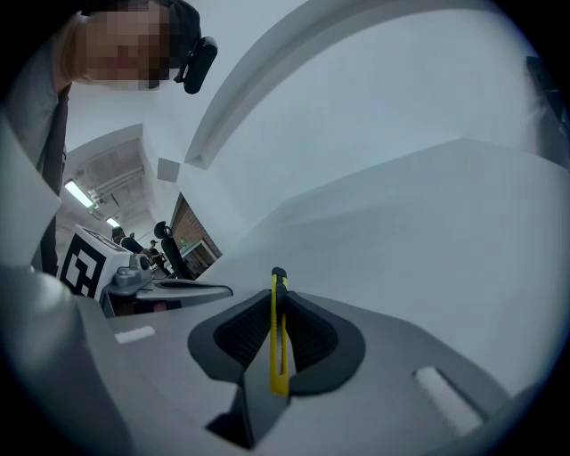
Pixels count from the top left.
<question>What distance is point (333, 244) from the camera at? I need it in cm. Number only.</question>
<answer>22.3</answer>
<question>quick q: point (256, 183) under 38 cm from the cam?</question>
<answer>nope</answer>
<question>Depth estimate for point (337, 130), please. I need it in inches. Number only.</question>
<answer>19.9</answer>
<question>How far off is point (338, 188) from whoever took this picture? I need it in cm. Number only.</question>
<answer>48.6</answer>
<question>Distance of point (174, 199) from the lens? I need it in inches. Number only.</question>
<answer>67.6</answer>
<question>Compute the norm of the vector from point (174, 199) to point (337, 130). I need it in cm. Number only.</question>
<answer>226.7</answer>
